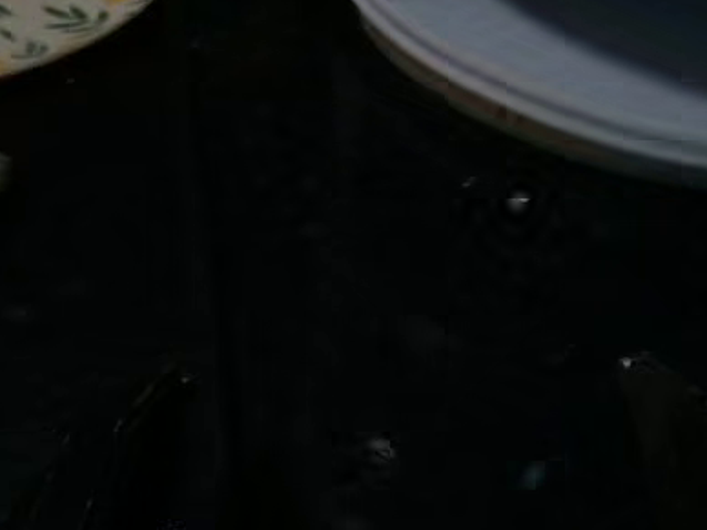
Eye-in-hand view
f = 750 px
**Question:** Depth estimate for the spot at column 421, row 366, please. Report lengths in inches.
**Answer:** Its depth is about 6.4 inches.

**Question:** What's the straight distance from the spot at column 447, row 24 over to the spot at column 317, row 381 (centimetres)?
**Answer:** Around 13.7 centimetres.

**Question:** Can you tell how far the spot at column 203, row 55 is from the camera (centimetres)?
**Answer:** It's 25.0 centimetres away.

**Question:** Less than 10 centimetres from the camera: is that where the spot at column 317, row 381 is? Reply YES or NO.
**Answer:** NO

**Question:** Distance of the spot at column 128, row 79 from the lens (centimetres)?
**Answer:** It's roughly 23.6 centimetres from the lens.

